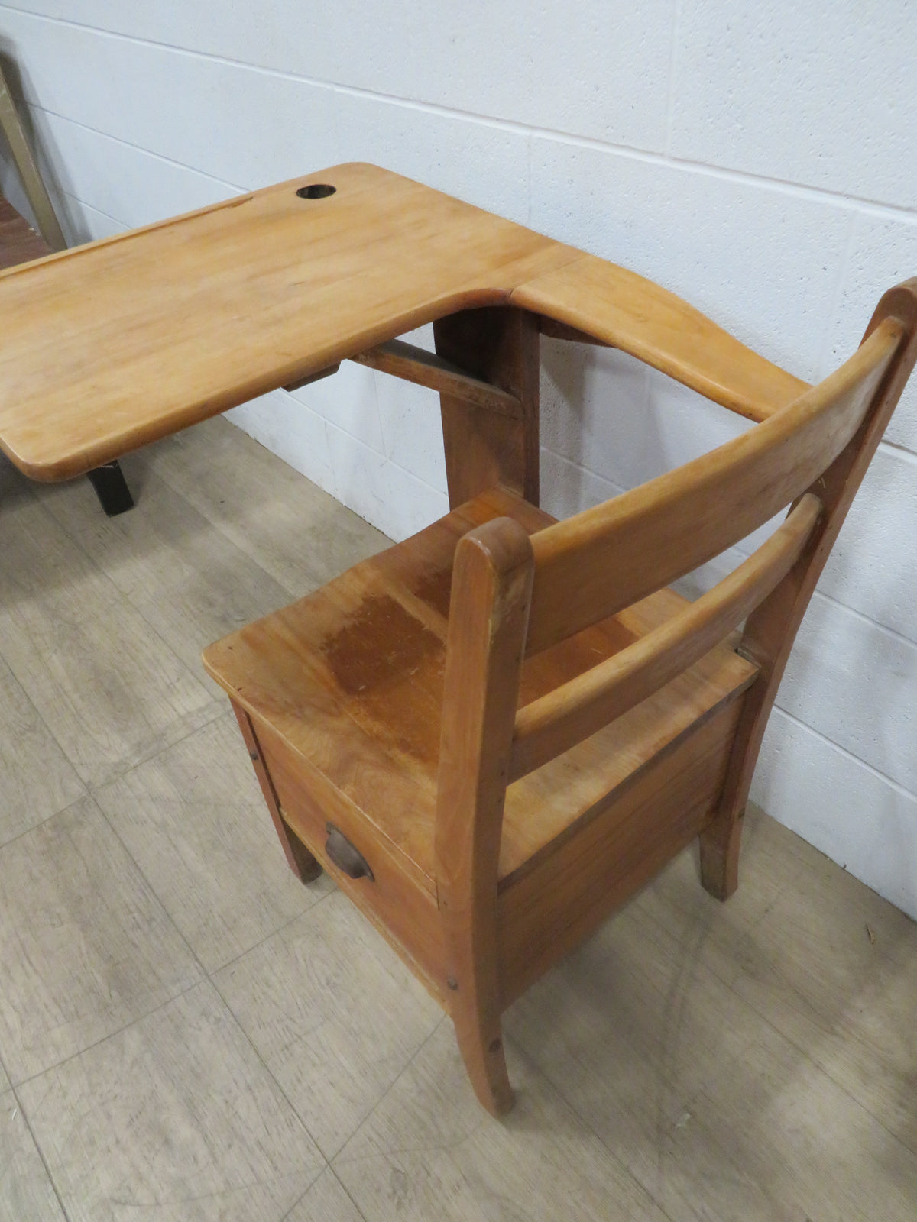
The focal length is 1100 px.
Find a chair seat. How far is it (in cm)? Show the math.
Pixel: (390, 694)
Edge pixels: (209, 670), (718, 738)
Span in the image = √((718 − 209)² + (738 − 670)²) = 514 px
True span ≈ 47.7 cm
Depth = focal length × true span ÷ span in the image = 1100 × 47.7 ÷ 514 = 102.1 cm
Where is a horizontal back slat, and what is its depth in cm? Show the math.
Pixel: (698, 502)
Edge pixels: (529, 620), (900, 337)
Span in the image = √((900 − 529)² + (620 − 337)²) = 467 px
True span ≈ 28.4 cm
Depth = focal length × true span ÷ span in the image = 1100 × 28.4 ÷ 467 = 66.9 cm
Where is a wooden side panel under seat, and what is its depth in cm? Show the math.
Pixel: (610, 853)
Edge pixels: (500, 977), (743, 696)
Span in the image = √((743 − 500)² + (977 − 696)²) = 371 px
True span ≈ 34.8 cm
Depth = focal length × true span ÷ span in the image = 1100 × 34.8 ÷ 371 = 103.2 cm
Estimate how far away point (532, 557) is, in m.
0.605
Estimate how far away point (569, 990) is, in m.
1.229
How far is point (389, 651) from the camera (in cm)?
106.6
